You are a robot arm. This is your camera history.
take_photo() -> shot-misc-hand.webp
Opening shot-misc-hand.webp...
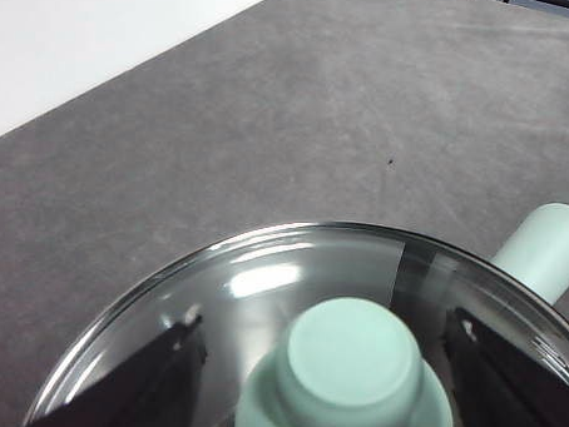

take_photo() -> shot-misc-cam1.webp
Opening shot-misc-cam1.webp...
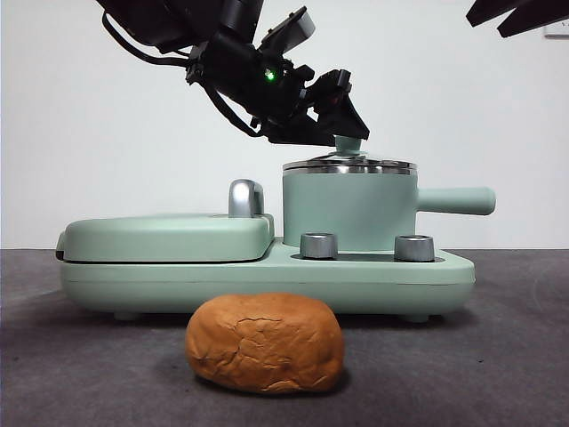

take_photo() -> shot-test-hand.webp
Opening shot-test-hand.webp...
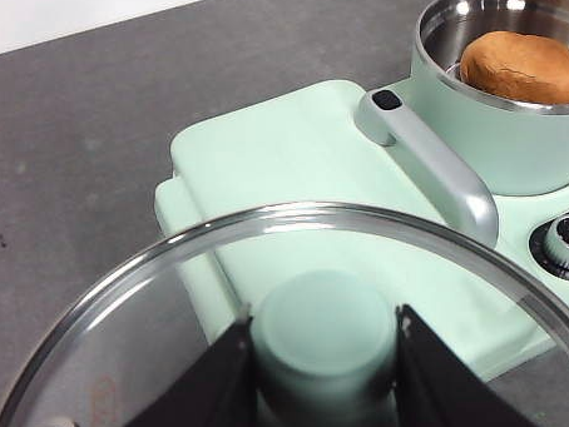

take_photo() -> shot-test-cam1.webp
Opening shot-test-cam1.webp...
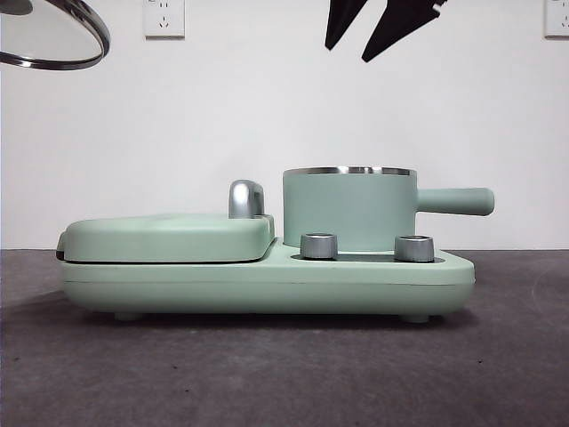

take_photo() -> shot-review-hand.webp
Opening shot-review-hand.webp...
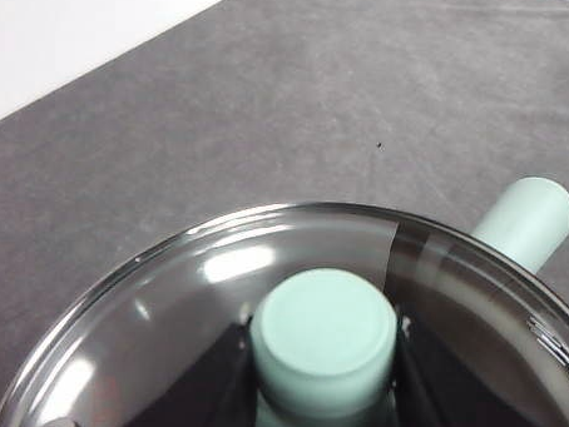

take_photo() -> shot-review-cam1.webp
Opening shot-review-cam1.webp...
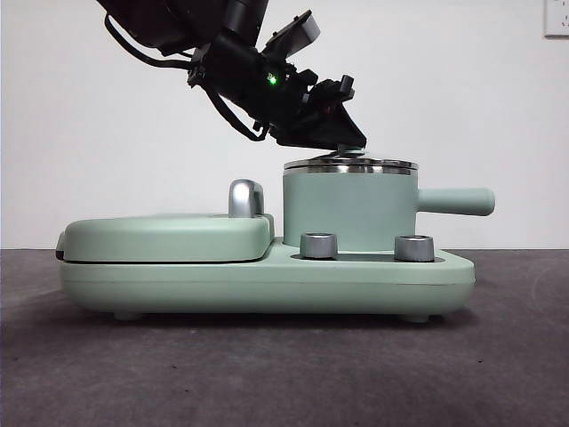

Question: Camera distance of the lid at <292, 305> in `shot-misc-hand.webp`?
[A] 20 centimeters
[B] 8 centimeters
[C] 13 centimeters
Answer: [A] 20 centimeters

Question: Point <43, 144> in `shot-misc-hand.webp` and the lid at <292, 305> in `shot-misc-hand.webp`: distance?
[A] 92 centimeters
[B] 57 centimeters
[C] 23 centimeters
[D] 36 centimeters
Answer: [D] 36 centimeters

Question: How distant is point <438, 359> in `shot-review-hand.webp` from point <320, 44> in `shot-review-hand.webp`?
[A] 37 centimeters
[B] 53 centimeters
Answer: [B] 53 centimeters

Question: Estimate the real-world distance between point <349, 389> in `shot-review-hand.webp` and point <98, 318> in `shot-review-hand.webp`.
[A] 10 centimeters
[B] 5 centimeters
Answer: [A] 10 centimeters

